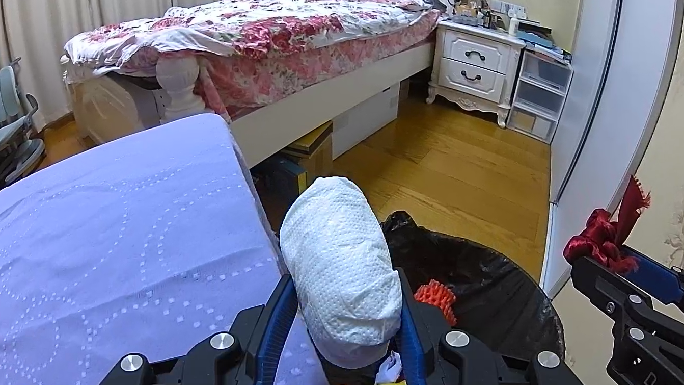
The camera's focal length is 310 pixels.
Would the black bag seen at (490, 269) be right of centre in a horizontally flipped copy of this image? no
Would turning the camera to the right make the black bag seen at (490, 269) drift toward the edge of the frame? no
